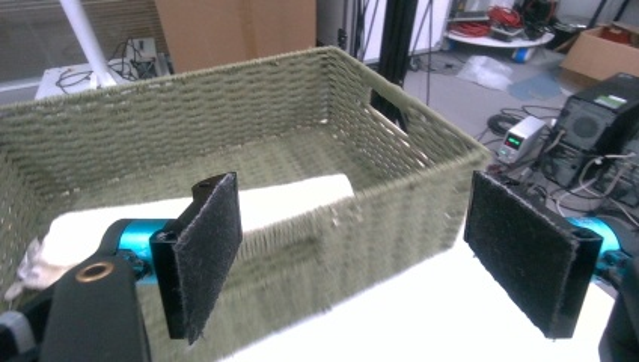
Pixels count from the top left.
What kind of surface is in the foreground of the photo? A white tabletop
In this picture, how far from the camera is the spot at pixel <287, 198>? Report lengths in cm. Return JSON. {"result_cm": 35.0}
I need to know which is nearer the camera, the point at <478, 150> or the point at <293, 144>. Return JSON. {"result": "point at <478, 150>"}
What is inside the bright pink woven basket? The woven basket is greyish green, not bright pink, and it has a long white item in it.
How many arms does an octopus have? An octopus has eight arms.
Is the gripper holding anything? Nothing clearly held; its jaws are open
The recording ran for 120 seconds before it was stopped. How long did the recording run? 120 seconds
